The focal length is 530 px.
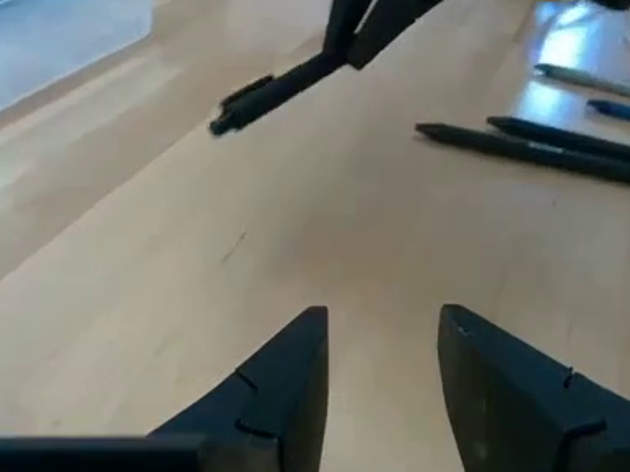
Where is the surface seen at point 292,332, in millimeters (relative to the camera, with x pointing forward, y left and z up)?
(92, 4, -17)

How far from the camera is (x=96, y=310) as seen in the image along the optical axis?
8.20 inches

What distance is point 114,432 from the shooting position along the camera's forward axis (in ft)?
0.561

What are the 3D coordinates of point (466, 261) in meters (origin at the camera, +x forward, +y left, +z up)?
(0.240, -0.070, -0.012)

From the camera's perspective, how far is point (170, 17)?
44.4cm

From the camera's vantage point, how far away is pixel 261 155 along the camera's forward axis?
0.297m

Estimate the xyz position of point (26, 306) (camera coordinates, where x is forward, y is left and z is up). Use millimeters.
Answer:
(207, 112, -28)

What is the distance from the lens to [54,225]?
0.244 metres

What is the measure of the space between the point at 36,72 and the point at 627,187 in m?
0.354

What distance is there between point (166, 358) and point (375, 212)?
12.3 cm

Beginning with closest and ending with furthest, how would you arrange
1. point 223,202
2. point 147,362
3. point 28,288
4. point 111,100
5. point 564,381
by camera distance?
point 564,381
point 147,362
point 28,288
point 223,202
point 111,100

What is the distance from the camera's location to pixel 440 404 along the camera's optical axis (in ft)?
0.603

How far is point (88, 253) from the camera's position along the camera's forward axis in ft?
0.759

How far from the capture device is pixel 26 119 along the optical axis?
31.0 centimetres

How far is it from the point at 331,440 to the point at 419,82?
0.927ft

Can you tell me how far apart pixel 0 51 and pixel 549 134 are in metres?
0.320

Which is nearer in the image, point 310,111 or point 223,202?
point 223,202

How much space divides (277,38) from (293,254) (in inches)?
9.99

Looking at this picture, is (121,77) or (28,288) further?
(121,77)

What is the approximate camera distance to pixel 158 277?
223mm

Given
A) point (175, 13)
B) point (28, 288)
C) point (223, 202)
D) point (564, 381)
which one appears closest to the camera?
point (564, 381)

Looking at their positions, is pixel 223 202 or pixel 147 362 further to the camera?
pixel 223 202
